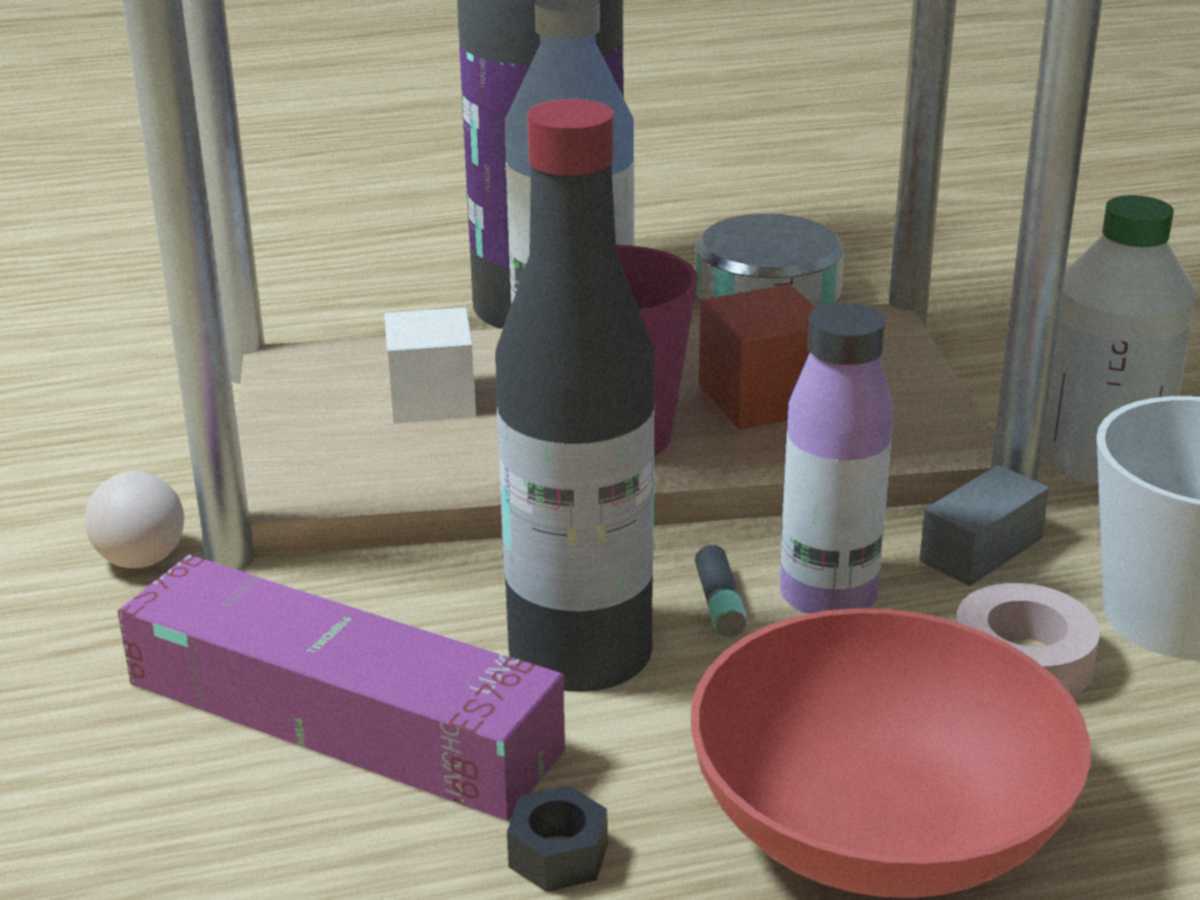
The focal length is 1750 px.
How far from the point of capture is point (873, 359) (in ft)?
2.273

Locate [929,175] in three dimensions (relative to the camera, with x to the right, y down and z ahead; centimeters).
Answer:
(17.3, -14.4, 92.1)

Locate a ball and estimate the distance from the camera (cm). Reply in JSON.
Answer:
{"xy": [134, 519], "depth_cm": 75.6}

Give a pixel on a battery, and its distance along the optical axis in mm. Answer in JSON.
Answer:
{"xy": [720, 591], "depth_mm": 738}

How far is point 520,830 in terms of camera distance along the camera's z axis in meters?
0.609

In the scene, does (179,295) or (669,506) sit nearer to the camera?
(179,295)

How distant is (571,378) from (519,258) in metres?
0.240

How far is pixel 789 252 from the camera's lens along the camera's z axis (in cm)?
98.7

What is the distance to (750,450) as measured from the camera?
2.728ft

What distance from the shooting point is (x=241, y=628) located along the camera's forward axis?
2.223 feet

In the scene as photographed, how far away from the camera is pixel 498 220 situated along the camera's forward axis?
0.950 meters

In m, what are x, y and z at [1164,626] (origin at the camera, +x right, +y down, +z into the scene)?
(0.229, 0.072, 0.710)

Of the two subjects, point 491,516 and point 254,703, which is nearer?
point 254,703

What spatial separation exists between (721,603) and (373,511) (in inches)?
6.57

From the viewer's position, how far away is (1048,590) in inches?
28.63

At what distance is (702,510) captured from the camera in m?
0.807

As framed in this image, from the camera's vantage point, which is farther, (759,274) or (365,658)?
(759,274)

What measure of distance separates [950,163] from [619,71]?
352 mm

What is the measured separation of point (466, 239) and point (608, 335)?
479 mm
